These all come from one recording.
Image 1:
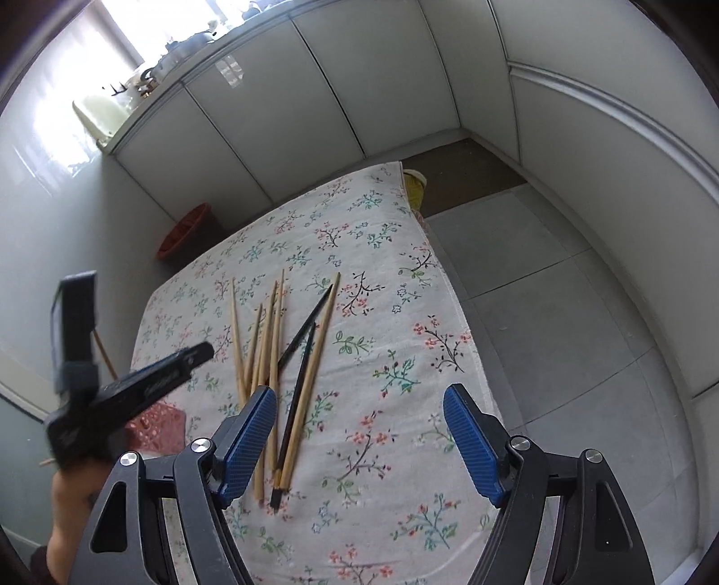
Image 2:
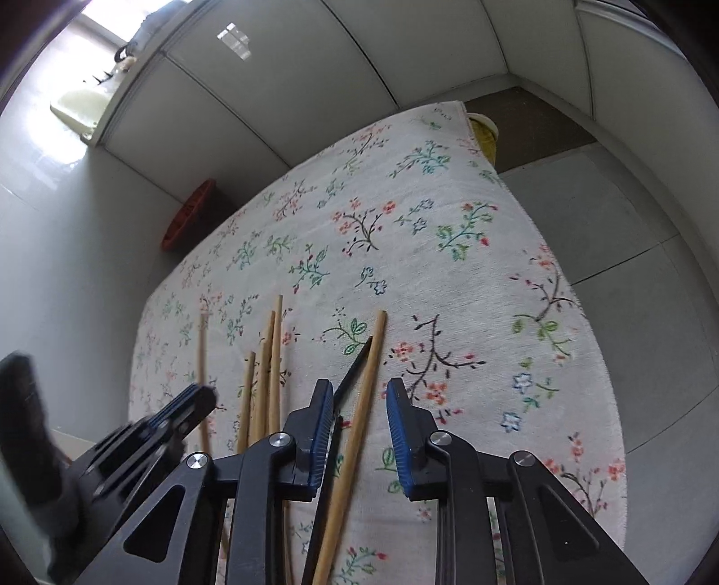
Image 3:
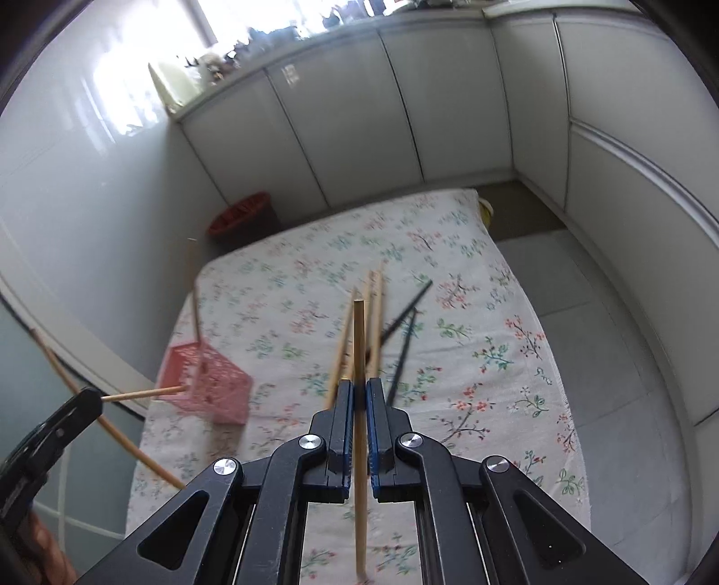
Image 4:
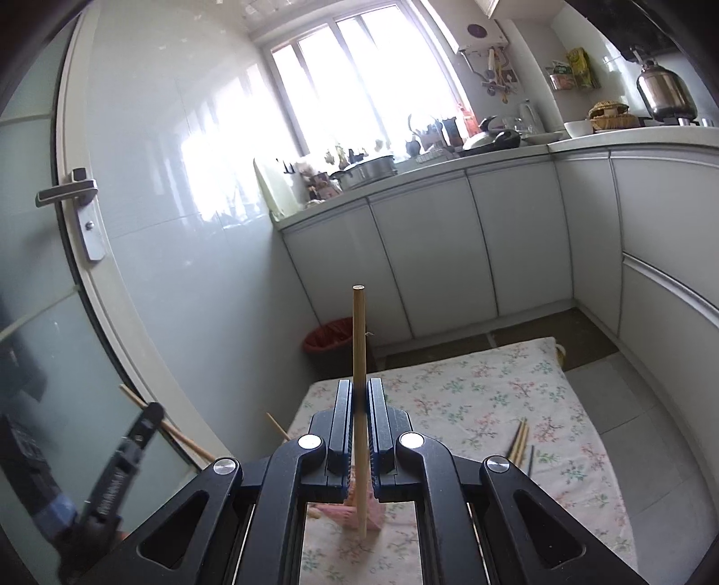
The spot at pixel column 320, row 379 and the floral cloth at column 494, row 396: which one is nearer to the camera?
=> the floral cloth at column 494, row 396
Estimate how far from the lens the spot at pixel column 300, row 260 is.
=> 116 cm
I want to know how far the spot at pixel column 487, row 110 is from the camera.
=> 114 cm
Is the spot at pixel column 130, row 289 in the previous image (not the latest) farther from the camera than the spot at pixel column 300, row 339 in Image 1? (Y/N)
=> Y
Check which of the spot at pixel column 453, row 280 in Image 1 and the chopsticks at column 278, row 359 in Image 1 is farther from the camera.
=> the spot at pixel column 453, row 280 in Image 1
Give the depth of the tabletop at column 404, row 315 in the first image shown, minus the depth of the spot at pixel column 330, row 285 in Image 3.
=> -15 cm
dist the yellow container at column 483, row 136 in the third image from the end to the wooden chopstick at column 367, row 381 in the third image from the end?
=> 31 cm
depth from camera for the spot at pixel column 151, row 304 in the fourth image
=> 49 cm
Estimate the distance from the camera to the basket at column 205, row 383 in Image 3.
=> 26 cm
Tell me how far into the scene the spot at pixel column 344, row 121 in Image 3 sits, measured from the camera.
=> 79 cm
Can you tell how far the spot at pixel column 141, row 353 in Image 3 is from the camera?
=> 53 cm
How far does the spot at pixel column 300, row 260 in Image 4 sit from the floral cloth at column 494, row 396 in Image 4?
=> 95 cm
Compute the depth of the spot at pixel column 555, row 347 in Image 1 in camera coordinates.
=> 46 cm
